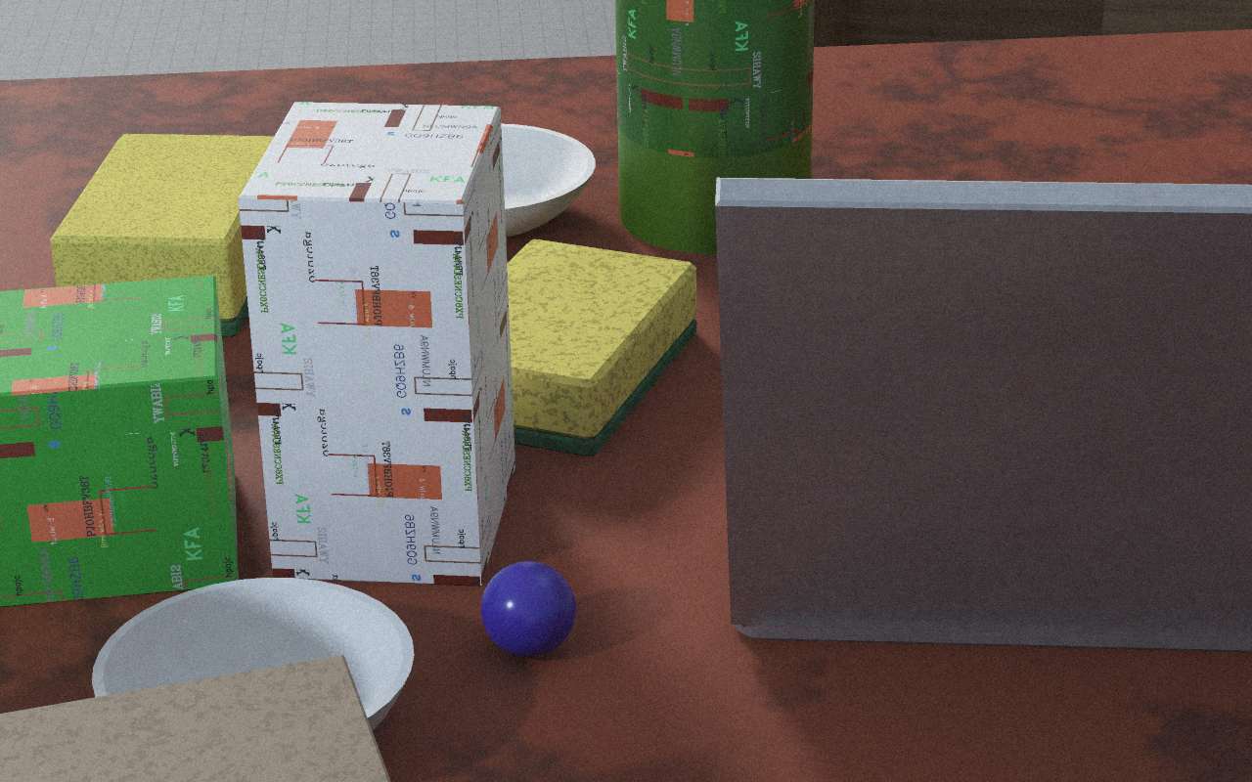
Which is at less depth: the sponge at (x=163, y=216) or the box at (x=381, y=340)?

The box.

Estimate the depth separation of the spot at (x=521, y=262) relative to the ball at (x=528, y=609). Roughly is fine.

19 centimeters.

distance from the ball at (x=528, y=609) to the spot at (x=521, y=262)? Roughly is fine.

22 centimeters.

